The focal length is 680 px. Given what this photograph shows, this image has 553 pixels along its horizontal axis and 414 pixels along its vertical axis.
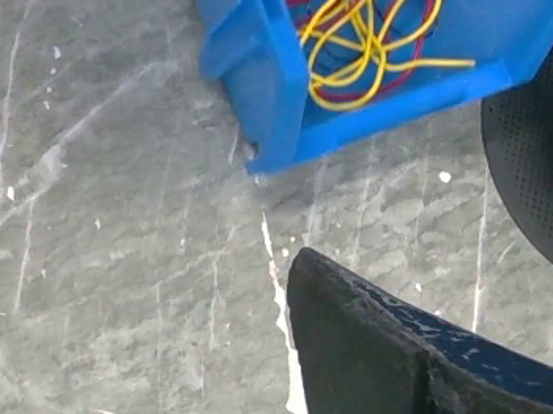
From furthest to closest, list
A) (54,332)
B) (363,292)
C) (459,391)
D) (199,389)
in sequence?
(199,389) > (54,332) > (363,292) > (459,391)

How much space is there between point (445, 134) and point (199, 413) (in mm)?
221

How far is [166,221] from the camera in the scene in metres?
0.37

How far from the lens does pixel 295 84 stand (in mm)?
289

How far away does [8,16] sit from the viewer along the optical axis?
0.35m

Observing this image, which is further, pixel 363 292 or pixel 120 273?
pixel 120 273

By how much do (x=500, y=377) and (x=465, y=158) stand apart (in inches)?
14.49

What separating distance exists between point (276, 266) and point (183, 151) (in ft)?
0.27

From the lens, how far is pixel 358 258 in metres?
0.41

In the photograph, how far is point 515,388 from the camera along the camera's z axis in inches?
3.27

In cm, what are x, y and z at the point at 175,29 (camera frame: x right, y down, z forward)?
(-5.8, -10.3, 38.6)

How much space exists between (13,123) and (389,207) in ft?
0.72

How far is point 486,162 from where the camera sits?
17.60 inches

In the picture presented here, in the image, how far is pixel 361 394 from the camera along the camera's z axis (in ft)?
0.36

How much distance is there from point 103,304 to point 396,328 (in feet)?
0.89

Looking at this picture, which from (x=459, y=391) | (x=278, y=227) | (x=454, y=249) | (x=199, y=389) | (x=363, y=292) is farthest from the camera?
(x=454, y=249)

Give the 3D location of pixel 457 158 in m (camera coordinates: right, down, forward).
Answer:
(0.105, -0.030, 0.440)

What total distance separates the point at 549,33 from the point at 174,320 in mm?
233

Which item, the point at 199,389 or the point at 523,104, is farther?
the point at 523,104

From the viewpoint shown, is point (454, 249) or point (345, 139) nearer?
point (345, 139)

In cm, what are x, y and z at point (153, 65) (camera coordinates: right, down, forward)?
(-6.9, -8.0, 37.8)

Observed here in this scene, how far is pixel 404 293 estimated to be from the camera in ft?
1.36

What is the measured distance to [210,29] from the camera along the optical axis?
0.37m
